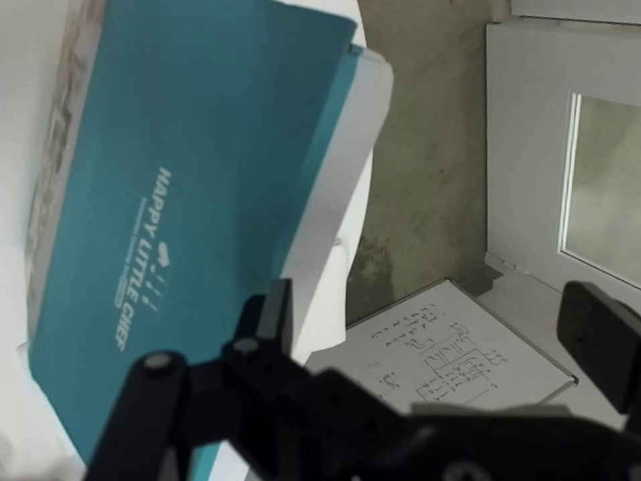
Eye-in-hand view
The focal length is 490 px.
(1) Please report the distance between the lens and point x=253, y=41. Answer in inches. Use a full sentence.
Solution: Seen from the camera, point x=253, y=41 lies at a depth of 6.8 inches.
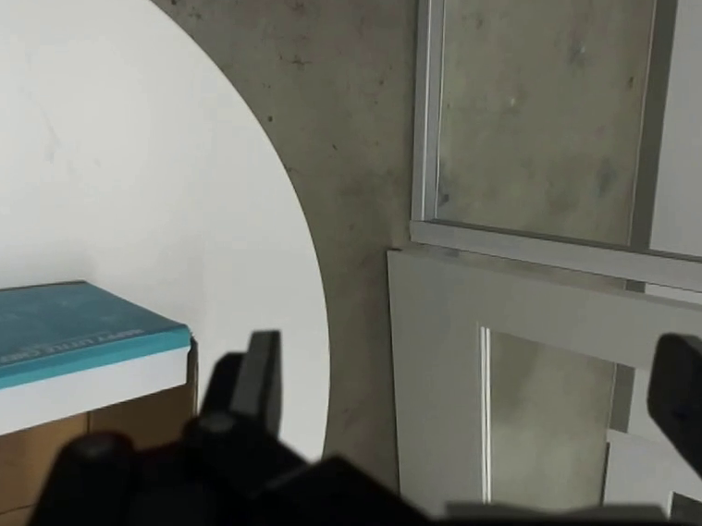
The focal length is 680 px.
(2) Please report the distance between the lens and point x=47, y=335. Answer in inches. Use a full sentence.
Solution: Seen from the camera, point x=47, y=335 lies at a depth of 16.2 inches.
